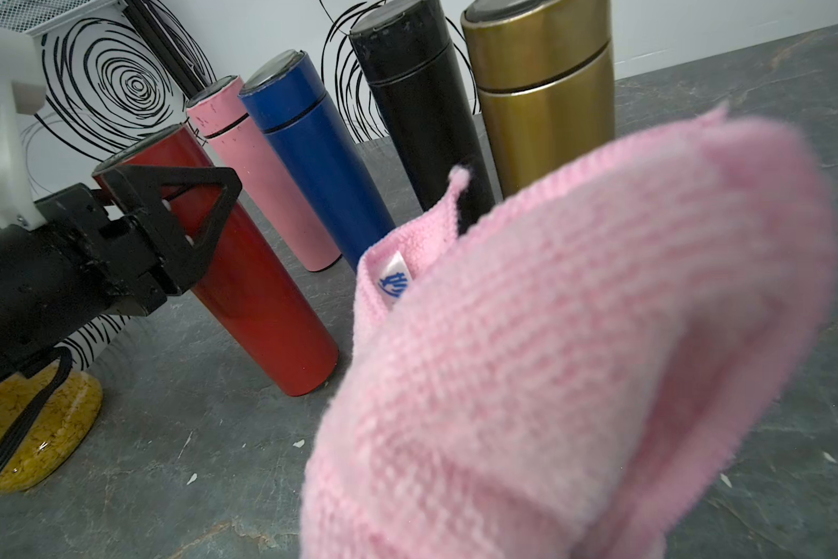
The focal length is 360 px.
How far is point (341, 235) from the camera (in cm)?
34.9
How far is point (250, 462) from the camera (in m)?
0.327
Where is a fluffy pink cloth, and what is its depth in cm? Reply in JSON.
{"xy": [524, 360], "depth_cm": 4.6}
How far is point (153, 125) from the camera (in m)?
0.718
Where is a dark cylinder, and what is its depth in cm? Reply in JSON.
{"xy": [403, 44], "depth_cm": 22.1}
